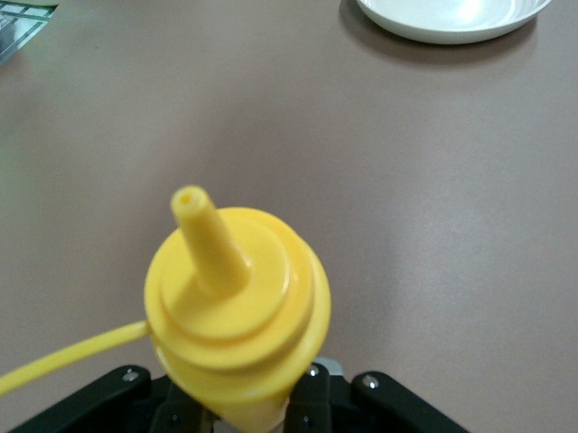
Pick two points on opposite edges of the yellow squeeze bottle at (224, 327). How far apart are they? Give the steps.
Actual size ≈ 5.2 cm
Edge pixels: (197, 400), (268, 215)
Size in pixels = √((268 - 197)² + (400 - 215)²) = 198 px
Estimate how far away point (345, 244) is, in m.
0.239
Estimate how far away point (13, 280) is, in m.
0.251
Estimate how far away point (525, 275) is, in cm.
21.7
